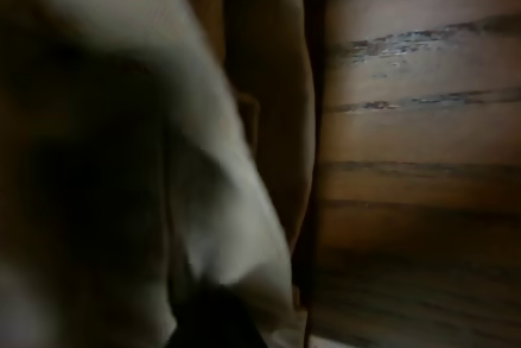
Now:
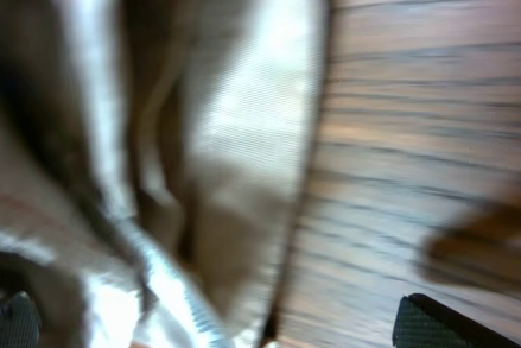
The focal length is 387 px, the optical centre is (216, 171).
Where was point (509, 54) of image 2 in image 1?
out of view
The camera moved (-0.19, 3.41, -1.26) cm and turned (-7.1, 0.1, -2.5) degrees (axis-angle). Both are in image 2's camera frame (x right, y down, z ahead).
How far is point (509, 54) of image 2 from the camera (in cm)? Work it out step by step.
Same point in image 1: out of view, so can't triangulate
Depth by eye ≈ 7.0 cm
